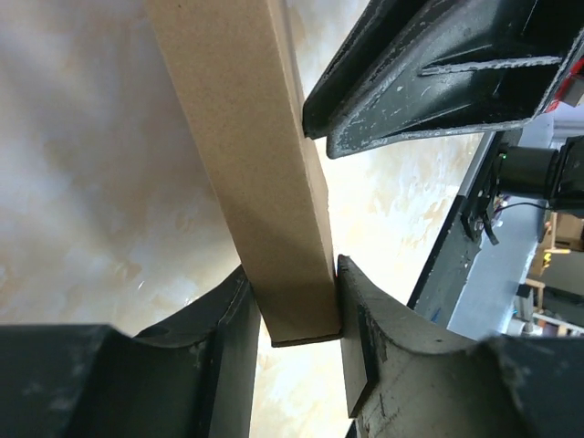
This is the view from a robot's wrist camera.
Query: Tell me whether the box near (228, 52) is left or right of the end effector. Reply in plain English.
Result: The box near (228, 52) lies to the gripper's left.
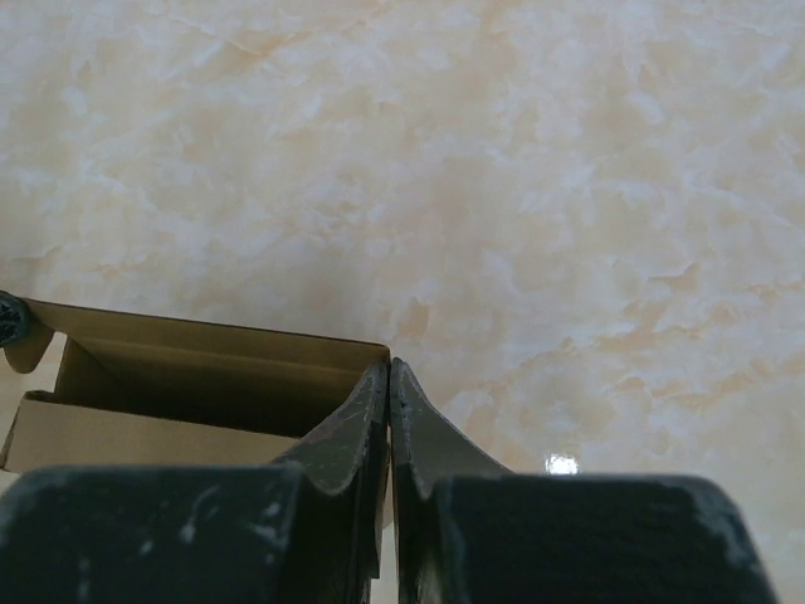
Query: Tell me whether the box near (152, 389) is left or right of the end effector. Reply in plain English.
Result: The box near (152, 389) lies to the gripper's left.
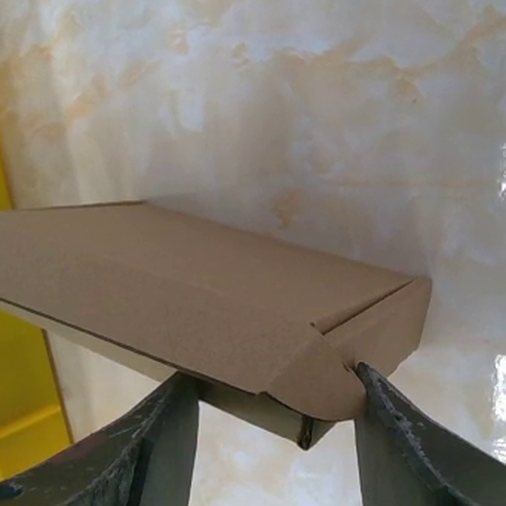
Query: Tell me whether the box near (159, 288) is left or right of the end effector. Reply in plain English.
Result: The box near (159, 288) lies to the gripper's left.
